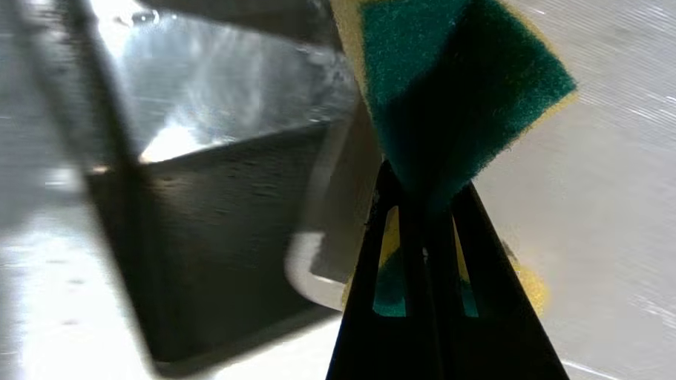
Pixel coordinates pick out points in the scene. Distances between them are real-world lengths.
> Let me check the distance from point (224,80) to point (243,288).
approximately 186 mm
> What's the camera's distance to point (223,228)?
approximately 352 mm
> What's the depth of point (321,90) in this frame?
approximately 447 mm
